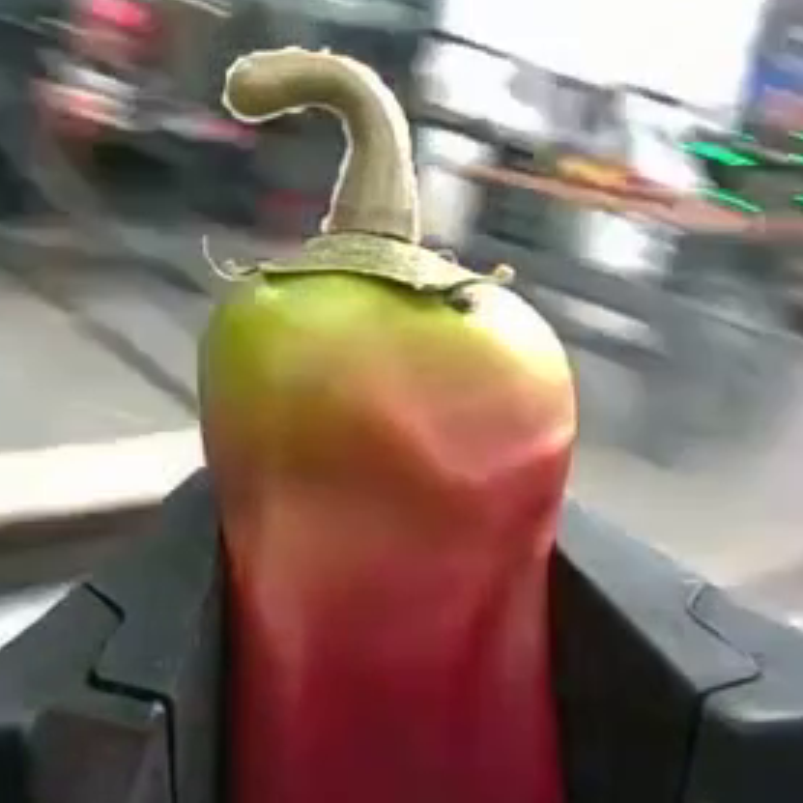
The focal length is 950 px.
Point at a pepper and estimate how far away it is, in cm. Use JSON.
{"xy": [389, 404], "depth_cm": 7.9}
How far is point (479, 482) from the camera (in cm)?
7.8
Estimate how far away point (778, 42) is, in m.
3.780
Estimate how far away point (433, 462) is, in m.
0.078
